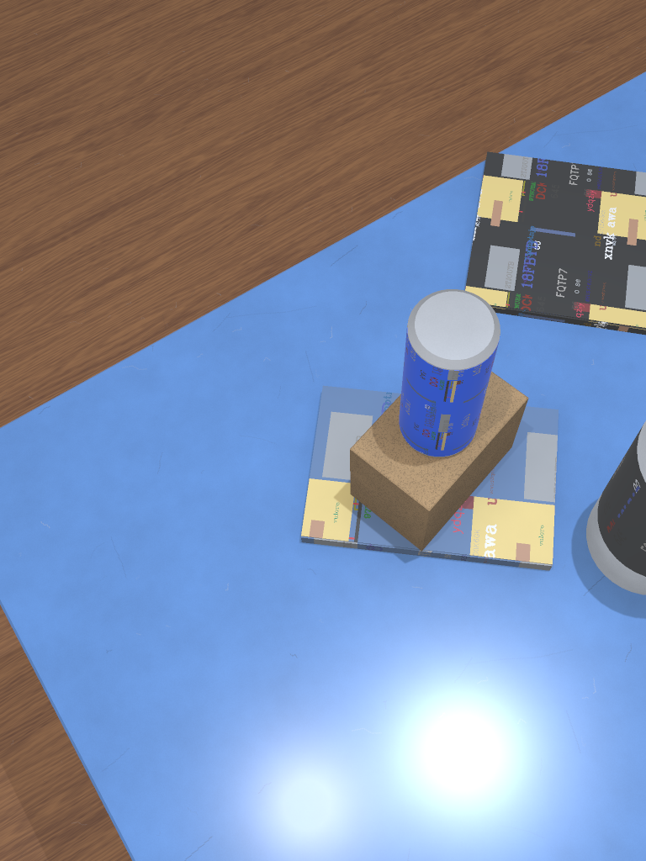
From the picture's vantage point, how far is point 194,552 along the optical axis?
78.0cm

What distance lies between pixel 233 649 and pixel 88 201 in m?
1.410

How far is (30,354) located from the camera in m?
1.834

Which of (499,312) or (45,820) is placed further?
(45,820)

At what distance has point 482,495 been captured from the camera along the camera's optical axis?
77.9 cm

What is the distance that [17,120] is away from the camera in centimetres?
205.6

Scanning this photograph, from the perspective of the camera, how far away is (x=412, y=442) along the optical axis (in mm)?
690

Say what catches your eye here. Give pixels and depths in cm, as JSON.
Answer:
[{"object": "box", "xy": [426, 480], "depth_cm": 69.1}]

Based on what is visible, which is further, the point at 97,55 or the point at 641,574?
the point at 97,55

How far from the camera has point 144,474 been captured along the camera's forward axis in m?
0.808

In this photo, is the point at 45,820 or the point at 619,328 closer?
the point at 619,328

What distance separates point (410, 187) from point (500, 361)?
1.192 metres

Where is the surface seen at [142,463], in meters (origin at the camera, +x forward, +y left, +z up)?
(0.812, 0.142, -0.026)

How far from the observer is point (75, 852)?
149.1cm

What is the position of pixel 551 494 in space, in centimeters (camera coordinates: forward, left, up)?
(77.7, -17.2, -4.8)

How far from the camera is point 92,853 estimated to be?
149.0 centimetres

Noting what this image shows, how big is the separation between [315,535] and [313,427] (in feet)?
0.311

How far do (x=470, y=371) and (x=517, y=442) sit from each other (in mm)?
227
